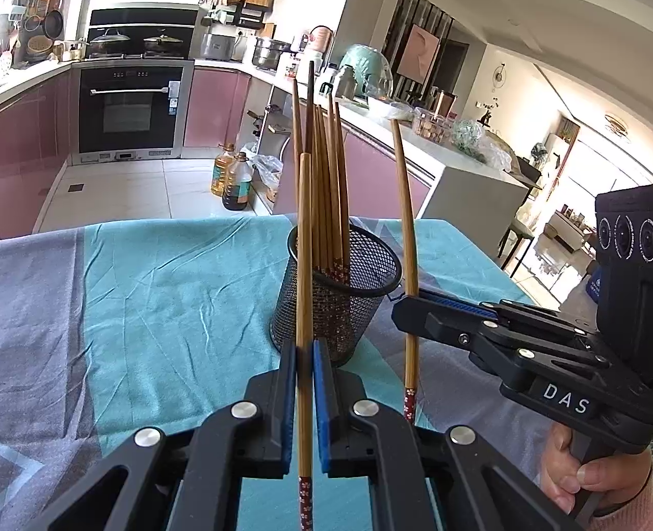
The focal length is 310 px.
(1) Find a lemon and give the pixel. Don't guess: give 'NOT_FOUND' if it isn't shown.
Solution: NOT_FOUND
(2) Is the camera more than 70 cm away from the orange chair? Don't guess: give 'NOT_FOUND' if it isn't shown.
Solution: NOT_FOUND
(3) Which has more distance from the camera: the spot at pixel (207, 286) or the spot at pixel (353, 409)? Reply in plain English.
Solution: From the camera's viewpoint, the farther of the spot at pixel (353, 409) and the spot at pixel (207, 286) is the spot at pixel (207, 286).
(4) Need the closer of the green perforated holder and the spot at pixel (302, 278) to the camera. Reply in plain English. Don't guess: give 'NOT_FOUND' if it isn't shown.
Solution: NOT_FOUND
